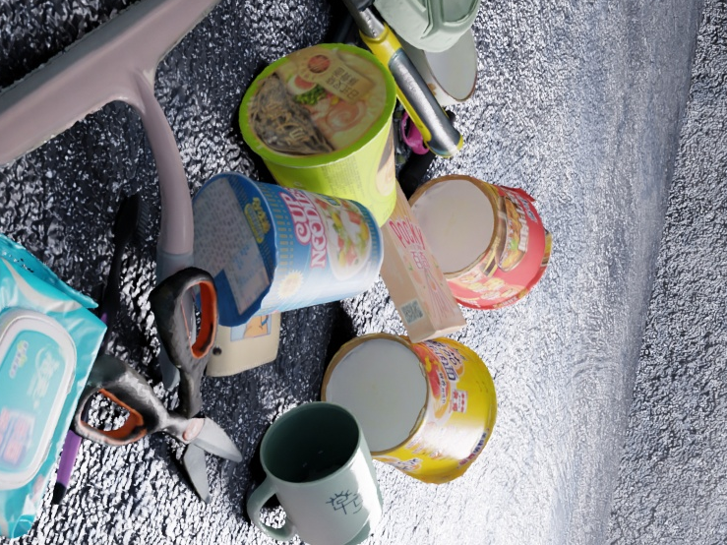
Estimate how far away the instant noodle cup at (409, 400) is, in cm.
81.7
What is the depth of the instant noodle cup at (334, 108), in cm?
67.6
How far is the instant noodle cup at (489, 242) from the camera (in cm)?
93.1
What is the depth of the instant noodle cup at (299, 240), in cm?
60.1
